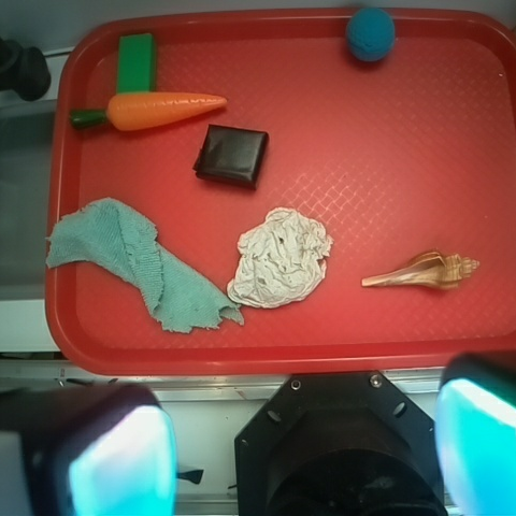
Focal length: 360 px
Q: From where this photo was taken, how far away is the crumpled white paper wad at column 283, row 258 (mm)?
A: Looks like 266 mm.
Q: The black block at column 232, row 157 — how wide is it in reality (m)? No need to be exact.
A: It measures about 0.05 m.
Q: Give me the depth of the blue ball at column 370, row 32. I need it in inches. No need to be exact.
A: 11 in, roughly.
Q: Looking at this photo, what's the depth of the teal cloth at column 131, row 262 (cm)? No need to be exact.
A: Roughly 28 cm from the viewpoint.
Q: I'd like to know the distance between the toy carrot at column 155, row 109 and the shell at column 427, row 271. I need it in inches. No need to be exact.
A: 10 in
